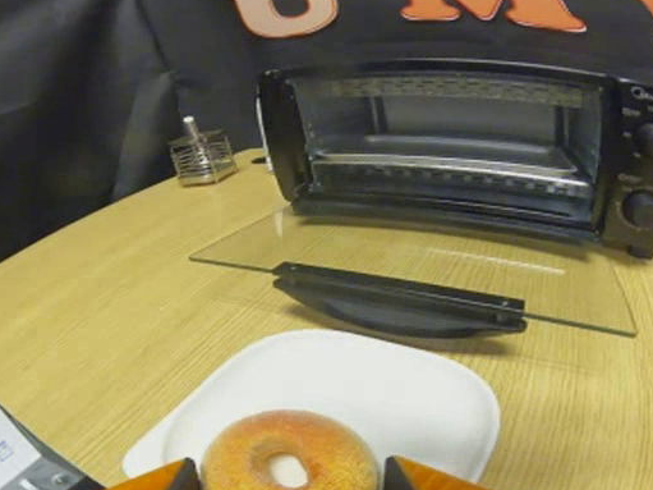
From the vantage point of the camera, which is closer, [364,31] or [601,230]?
[601,230]

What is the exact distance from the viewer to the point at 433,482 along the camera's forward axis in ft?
0.343

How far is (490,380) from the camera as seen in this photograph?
0.205 metres

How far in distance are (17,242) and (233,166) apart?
0.594 metres

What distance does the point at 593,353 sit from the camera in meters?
0.208

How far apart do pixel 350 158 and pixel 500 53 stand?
535mm

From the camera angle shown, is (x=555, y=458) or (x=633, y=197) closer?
(x=555, y=458)

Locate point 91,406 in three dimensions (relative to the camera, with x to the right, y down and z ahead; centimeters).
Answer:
(-16.2, 12.0, 23.3)

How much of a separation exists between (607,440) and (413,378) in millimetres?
115

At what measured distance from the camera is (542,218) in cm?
30.1

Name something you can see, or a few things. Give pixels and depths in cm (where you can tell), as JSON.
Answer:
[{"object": "small wire holder", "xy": [202, 158]}, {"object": "white plate", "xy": [385, 392], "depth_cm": 20.3}, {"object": "toaster oven", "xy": [474, 155]}]

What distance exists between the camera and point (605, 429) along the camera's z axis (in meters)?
0.161

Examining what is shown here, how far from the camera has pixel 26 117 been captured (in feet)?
2.533

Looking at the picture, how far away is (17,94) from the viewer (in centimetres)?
72.8

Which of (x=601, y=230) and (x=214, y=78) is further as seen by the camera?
(x=214, y=78)

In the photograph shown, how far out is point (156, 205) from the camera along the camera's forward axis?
25.06 inches

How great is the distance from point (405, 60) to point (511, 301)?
0.764 feet

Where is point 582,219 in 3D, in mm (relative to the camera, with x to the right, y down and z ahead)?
(199, -33, 285)
